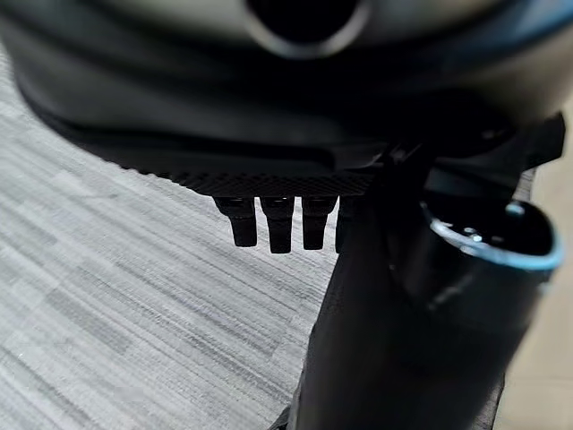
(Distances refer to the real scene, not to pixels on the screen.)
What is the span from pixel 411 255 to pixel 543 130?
40 millimetres

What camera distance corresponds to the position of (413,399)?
68 millimetres

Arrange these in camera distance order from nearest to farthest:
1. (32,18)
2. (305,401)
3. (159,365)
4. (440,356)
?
(32,18), (440,356), (305,401), (159,365)

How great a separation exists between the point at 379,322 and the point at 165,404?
0.707m

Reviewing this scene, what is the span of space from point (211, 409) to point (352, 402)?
64.2 centimetres

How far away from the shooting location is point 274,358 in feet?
2.026

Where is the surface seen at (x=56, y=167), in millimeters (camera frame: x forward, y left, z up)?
(861, 771, 186)

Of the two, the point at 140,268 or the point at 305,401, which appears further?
the point at 140,268

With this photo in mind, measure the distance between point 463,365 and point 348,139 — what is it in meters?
0.057

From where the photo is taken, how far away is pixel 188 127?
0.059 metres

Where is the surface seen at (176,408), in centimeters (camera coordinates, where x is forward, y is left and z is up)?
(58.5, 26.4, -39.3)

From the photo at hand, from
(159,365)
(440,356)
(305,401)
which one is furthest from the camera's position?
(159,365)

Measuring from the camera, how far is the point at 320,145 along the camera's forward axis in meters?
0.063

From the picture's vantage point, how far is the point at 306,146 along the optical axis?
0.064 meters

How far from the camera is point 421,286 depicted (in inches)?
2.37

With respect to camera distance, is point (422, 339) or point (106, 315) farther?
point (106, 315)

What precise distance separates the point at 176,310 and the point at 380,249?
2.339 feet

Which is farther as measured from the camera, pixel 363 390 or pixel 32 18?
pixel 363 390

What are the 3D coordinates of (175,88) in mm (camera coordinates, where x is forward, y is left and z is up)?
(52, 23, 26)

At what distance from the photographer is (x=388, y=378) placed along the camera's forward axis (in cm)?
6.9

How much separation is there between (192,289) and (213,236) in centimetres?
15.0

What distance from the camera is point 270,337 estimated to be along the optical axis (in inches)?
25.09

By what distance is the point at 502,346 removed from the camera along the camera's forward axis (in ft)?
0.201
